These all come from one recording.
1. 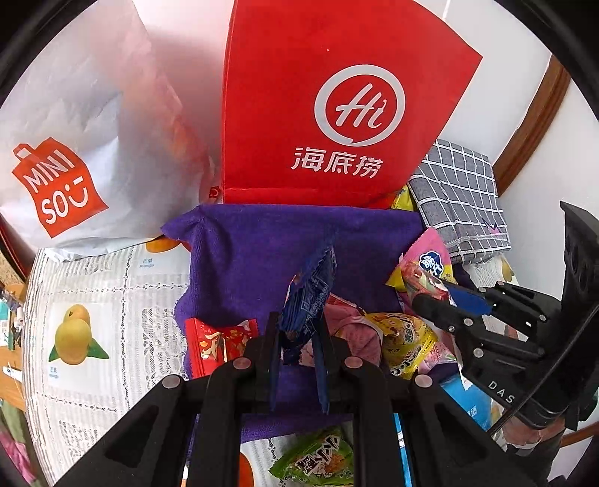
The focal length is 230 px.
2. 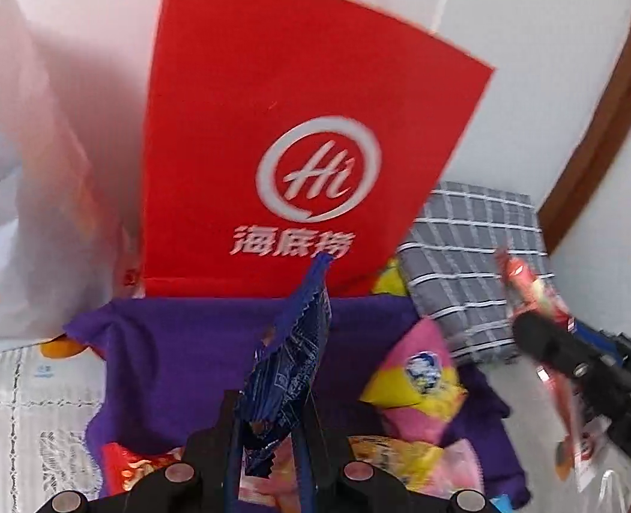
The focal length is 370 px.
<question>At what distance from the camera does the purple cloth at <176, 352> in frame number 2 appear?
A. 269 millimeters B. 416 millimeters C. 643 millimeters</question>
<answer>A</answer>
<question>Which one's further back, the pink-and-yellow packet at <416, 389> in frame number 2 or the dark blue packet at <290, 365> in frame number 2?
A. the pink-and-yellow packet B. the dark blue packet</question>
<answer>A</answer>
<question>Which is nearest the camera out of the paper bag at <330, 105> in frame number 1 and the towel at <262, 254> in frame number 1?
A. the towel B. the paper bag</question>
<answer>B</answer>
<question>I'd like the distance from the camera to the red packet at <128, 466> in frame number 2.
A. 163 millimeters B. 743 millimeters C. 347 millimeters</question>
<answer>A</answer>
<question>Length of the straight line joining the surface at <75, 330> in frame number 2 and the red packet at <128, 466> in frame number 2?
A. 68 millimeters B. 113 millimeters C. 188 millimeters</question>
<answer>B</answer>
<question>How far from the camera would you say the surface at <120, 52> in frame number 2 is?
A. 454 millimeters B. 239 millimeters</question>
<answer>B</answer>
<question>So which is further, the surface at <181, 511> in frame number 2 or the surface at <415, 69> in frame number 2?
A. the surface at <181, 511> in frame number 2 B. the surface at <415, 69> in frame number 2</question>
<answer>B</answer>
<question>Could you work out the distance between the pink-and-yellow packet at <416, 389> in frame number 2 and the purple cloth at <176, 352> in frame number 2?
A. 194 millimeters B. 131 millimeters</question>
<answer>A</answer>
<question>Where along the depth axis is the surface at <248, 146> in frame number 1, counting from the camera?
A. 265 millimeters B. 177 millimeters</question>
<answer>B</answer>
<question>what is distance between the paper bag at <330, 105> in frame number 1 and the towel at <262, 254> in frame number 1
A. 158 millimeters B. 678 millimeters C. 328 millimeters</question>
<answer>A</answer>
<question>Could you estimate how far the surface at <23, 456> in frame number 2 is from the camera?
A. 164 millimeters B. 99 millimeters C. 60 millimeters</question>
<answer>A</answer>
